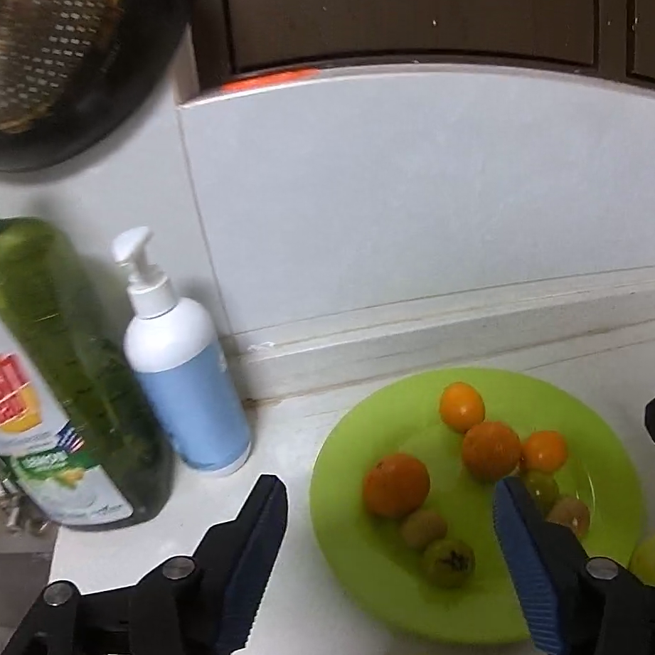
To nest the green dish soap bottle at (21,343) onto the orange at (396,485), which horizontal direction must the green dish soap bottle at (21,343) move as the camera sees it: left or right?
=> right
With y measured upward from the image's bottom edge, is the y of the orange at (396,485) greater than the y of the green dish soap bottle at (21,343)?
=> no
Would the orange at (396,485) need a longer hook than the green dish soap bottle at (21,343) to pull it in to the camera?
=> yes
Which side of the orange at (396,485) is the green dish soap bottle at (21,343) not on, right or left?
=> right
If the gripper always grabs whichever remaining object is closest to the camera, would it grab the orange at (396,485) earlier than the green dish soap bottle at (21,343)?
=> no
